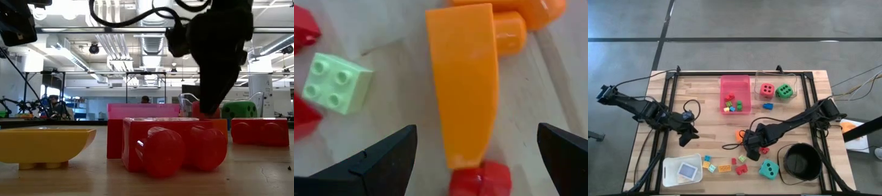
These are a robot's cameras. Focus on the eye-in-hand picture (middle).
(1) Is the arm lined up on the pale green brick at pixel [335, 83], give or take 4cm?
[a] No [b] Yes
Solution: [a]
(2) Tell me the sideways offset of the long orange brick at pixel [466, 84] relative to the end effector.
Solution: left by 0.9cm
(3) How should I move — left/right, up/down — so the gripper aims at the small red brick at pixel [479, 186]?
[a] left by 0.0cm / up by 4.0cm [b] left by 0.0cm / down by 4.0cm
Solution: [b]
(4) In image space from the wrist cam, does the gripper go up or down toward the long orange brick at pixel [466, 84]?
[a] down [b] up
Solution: [b]
